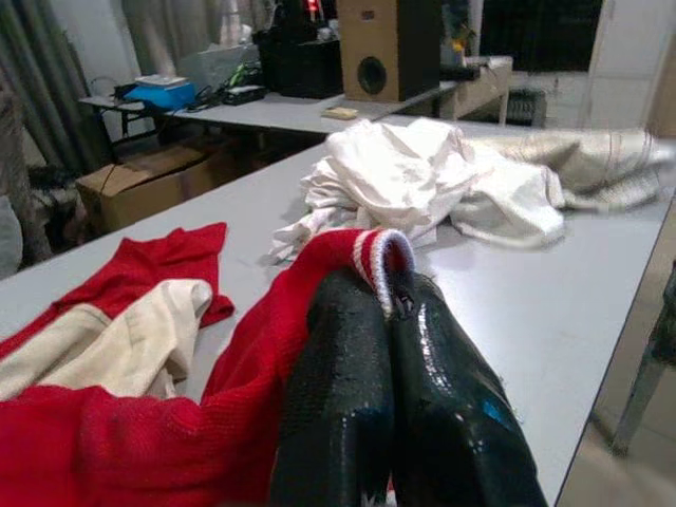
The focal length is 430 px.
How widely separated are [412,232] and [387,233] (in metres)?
0.446

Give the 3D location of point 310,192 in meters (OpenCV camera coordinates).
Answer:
(-0.042, -0.080, 0.576)

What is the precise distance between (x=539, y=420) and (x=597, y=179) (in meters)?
0.414

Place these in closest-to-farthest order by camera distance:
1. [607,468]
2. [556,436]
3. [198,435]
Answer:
[198,435] → [556,436] → [607,468]

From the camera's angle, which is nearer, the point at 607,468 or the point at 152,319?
the point at 152,319

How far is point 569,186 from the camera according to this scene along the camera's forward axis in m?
0.615

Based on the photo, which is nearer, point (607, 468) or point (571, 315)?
point (571, 315)

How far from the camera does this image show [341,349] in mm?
62

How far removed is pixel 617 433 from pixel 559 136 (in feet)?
2.170

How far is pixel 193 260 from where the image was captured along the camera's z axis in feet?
1.756

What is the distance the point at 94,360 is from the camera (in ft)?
1.075

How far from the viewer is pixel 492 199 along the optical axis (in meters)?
0.540

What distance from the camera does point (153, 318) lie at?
36.5 cm

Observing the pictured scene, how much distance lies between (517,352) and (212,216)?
18.34 inches

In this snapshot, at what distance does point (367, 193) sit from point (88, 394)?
387 millimetres

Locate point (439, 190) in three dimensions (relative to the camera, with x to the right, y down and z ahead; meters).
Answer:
(0.126, -0.079, 0.551)

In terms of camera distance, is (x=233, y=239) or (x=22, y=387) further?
(x=233, y=239)

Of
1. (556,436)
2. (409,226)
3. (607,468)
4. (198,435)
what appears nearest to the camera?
(198,435)

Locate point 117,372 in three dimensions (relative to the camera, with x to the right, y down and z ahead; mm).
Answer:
(-170, 91, 325)

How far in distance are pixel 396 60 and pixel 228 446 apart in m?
1.163

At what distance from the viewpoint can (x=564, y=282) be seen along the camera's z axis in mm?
456

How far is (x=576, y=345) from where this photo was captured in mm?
377

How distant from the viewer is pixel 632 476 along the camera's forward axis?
87.8 cm
